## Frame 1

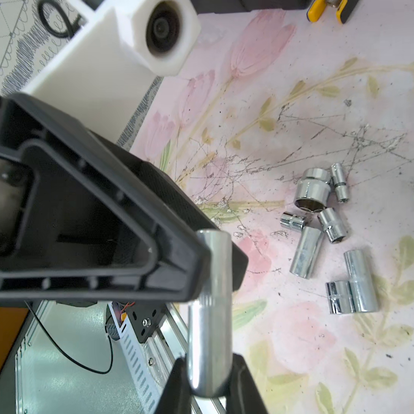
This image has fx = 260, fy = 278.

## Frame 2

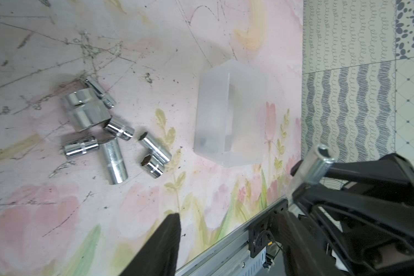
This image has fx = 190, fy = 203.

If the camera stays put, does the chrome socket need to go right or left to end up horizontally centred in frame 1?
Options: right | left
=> left
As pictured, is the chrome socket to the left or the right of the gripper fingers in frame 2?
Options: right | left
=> left
